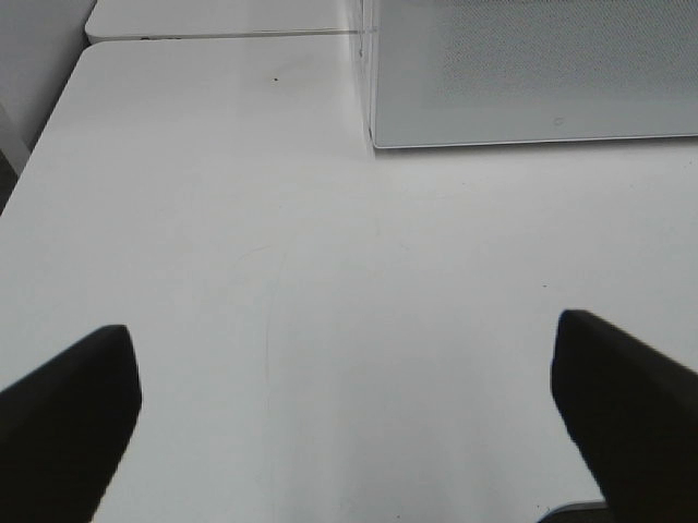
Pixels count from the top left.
Is point (97, 368) further away from the camera than point (94, 131)? Answer yes or no.
No

Where along the depth axis is point (298, 71), counting from the camera (millimeters)? Reply in plain English.
Roughly 640 mm.

If I'm looking through this camera, how far away is point (219, 438) (millimeters)? Reply in plain English.
Around 357 mm.

Guess how far point (199, 301) is from the lens. (in millimeters) Reply in plain English.
About 428 mm.

How far off is point (211, 371) from whoever took this picture (millimeters)? Reply in plain English.
Estimated at 388 mm.

